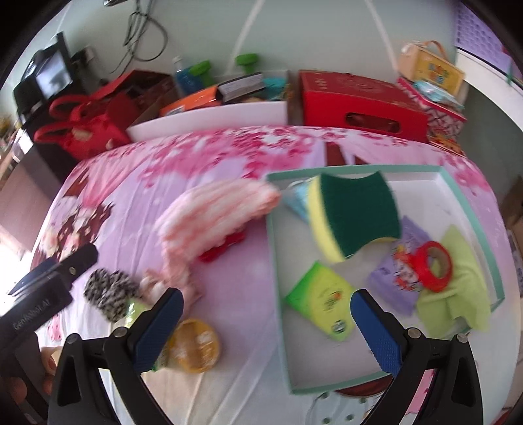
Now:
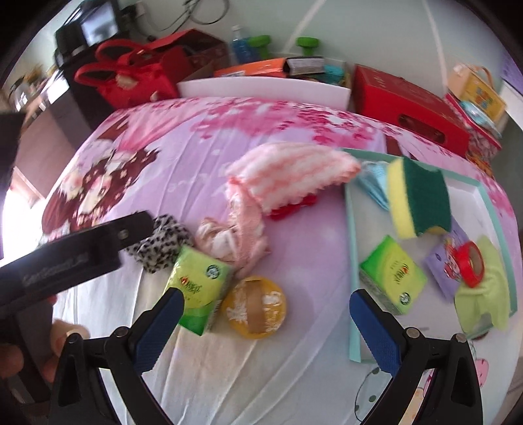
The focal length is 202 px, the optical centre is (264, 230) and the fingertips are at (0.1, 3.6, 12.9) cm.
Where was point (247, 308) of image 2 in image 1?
[186, 347]
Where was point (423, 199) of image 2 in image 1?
[351, 215]
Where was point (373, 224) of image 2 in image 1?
[304, 249]
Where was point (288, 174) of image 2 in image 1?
[203, 222]
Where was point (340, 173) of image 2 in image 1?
[257, 206]
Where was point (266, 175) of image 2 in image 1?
[182, 227]
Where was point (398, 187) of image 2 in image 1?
[316, 210]
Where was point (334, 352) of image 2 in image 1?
[274, 380]
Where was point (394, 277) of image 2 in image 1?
[323, 306]
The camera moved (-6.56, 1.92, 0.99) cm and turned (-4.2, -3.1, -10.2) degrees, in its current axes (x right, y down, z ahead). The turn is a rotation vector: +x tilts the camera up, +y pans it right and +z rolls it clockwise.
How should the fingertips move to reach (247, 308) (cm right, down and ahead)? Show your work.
In image 1: (186, 347)
Lens distortion: too large to triangulate
Depth: about 15.0 cm
Right of the camera: about -1.4 cm
Down from the camera: about 6.1 cm
From the fingertips = (right, down, depth) - fingertips = (-1.4, 6.1, 15.0) - (0.1, 3.6, 12.9) = (-1.5, 2.5, 2.1) cm
Would closing now pinch that exact spot? no
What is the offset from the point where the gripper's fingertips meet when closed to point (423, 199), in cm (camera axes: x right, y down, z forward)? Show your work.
In image 1: (351, 215)
Lens distortion: too large to triangulate
Depth: about 14.2 cm
Right of the camera: about 14.7 cm
Down from the camera: about -2.9 cm
From the fingertips = (right, down, depth) - fingertips = (14.7, -2.9, 14.2) - (0.1, 3.6, 12.9) = (14.6, -6.5, 1.3) cm
Would closing now pinch that exact spot? no
